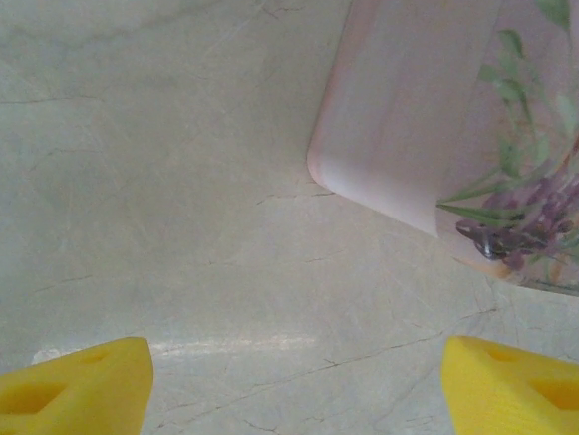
[INFO] depth of pixel (338, 276): 16.5 centimetres.
[INFO] the marble table at pixel (159, 169) depth value: 12.8 centimetres.
[INFO] pixel (417, 57) → the pink box at pixel (409, 119) length: 1.6 centimetres.
[INFO] pixel (417, 57) distance from viewpoint: 9.5 centimetres.
[INFO] the marble table at pixel (159, 169) → pixel (182, 79) length: 3.0 centimetres.
[INFO] pixel (338, 276) → pixel (563, 68) length: 11.5 centimetres.
[INFO] pixel (331, 366) vs the pink box at pixel (409, 119) farther: Pixel (331, 366).
